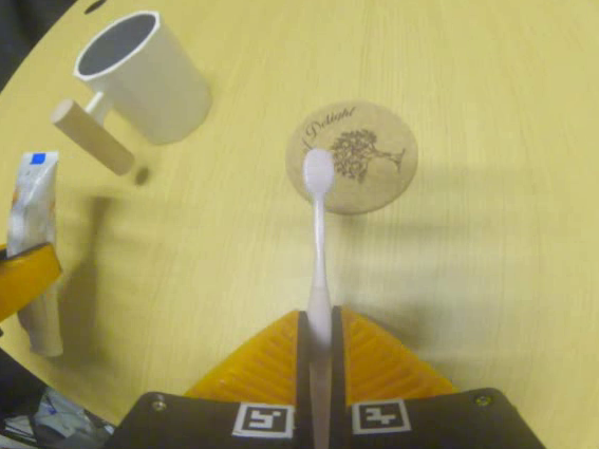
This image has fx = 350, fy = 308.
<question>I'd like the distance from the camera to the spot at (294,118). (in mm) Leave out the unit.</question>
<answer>218</answer>
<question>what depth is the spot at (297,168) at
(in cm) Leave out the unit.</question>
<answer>20.2</answer>
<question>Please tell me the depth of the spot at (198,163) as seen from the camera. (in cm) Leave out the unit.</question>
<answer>22.4</answer>
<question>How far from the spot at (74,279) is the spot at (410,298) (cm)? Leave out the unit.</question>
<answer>23.8</answer>
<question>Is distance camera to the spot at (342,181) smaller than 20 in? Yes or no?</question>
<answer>yes</answer>
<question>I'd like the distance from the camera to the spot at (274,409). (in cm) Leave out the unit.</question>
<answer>7.5</answer>
